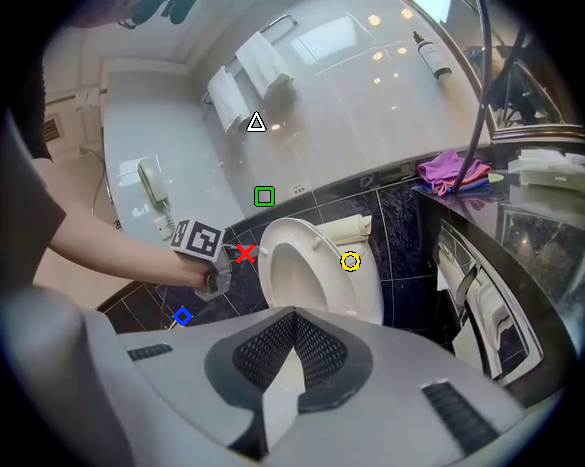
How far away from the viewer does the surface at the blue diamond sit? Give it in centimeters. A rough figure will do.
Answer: That's 44 cm.
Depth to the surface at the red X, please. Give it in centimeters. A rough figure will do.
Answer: Around 31 cm.
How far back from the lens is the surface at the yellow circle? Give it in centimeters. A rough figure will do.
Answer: 40 cm.
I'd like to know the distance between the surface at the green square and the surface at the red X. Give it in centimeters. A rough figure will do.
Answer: Approximately 43 cm.
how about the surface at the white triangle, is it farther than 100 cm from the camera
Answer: no
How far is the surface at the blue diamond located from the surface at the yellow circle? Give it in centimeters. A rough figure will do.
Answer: Straight line: 69 cm.
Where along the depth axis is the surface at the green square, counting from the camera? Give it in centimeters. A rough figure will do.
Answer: About 66 cm.
